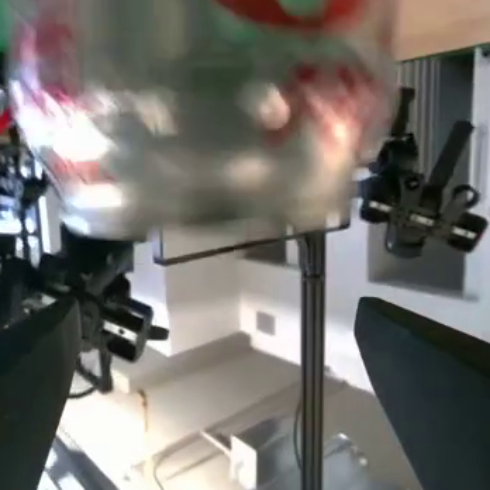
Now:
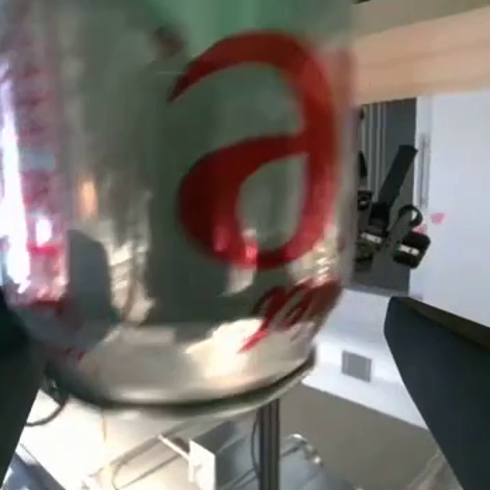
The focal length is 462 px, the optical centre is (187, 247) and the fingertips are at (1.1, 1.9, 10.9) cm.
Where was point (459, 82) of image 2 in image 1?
out of view
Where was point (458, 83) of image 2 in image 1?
out of view
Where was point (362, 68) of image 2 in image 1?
[407, 3]
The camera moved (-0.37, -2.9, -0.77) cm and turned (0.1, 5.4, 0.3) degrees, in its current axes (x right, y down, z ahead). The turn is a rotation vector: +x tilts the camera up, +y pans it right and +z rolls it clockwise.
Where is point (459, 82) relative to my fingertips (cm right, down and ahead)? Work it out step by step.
Same point in image 1: out of view, so can't triangulate
Estimated depth ≈ 27.5 cm
Right of the camera ≈ 16.4 cm
Down from the camera ≈ -10.0 cm
Offset = (right, down, depth) - fingertips = (16.4, -10.0, 27.5) - (1.1, 1.9, 10.9) = (15.3, -11.9, 16.6) cm
Would the fingertips close on that exact spot? no
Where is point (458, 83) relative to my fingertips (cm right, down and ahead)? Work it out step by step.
Same point in image 1: out of view, so can't triangulate
Estimated depth ≈ 28.1 cm
Right of the camera ≈ 16.7 cm
Down from the camera ≈ -10.1 cm
Offset = (right, down, depth) - fingertips = (16.7, -10.1, 28.1) - (1.1, 1.9, 10.9) = (15.6, -12.0, 17.2) cm
Would the fingertips close on that exact spot? no
